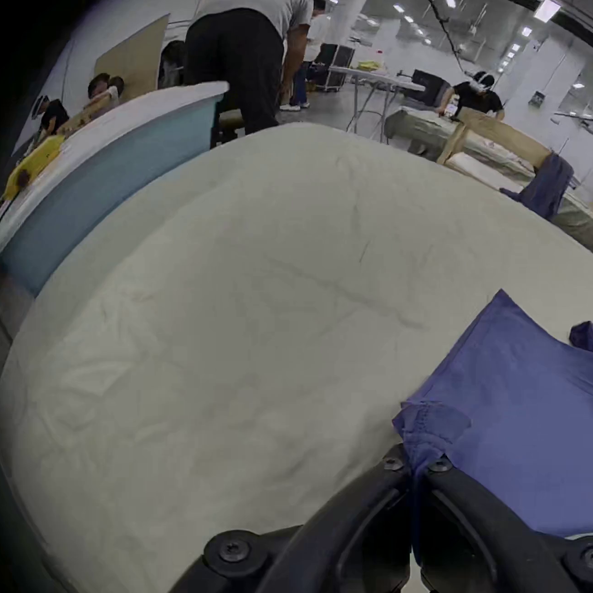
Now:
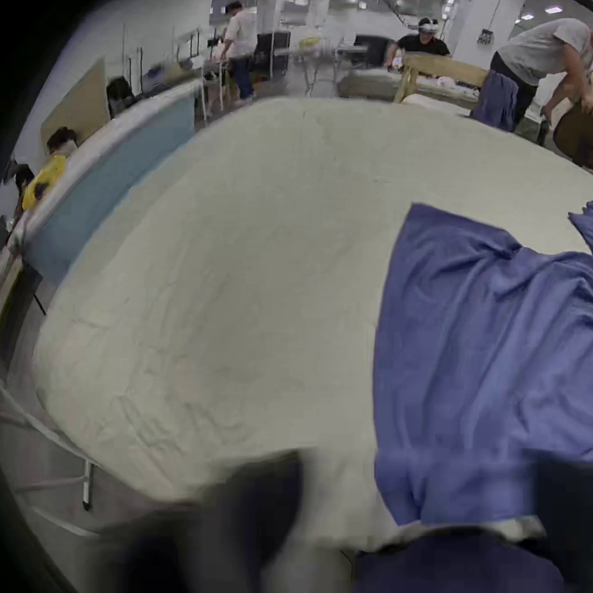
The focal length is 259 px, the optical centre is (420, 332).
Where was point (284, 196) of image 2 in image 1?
[279, 320]
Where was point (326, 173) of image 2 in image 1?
[342, 283]
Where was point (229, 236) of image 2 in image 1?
[199, 378]
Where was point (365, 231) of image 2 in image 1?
[380, 421]
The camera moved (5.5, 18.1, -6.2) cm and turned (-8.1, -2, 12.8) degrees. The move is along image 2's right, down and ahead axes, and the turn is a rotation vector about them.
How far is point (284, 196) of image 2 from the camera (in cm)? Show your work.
Match in image 1: (279, 320)
Lens distortion: too large to triangulate
Depth by eye ≈ 30.9 cm
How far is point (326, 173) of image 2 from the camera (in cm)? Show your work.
Match in image 1: (342, 283)
Lens distortion: too large to triangulate
Depth by eye ≈ 35.5 cm
